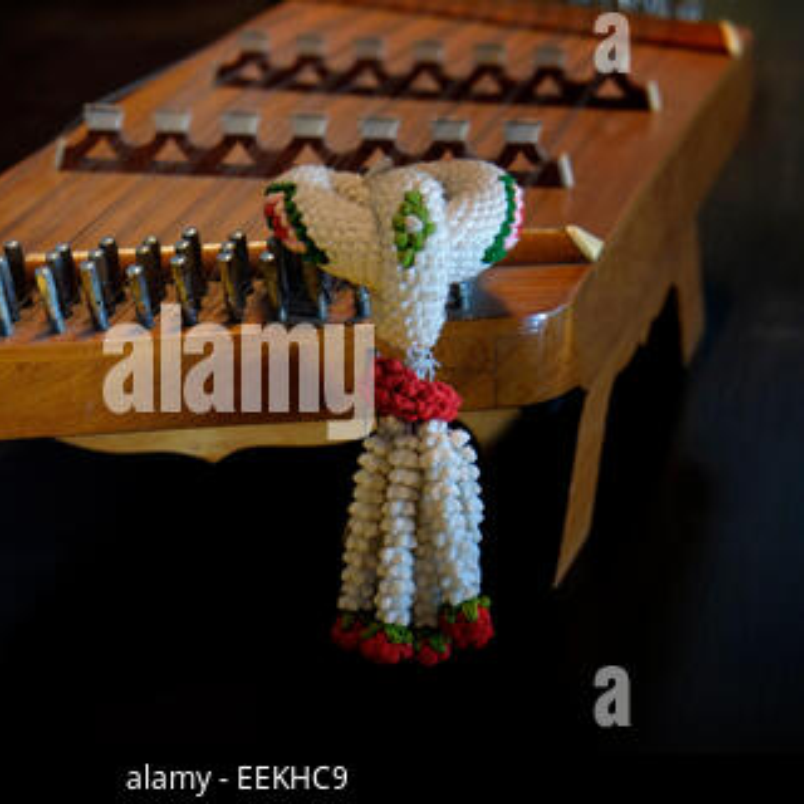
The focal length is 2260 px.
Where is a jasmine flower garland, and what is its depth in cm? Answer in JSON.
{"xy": [415, 408], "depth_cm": 79.6}
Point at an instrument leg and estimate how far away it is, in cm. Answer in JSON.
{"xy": [584, 473], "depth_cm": 91.0}
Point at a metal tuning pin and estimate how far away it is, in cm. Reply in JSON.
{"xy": [152, 270], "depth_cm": 83.4}
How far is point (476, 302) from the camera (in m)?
0.835
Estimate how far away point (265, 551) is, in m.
0.945
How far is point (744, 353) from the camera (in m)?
1.141
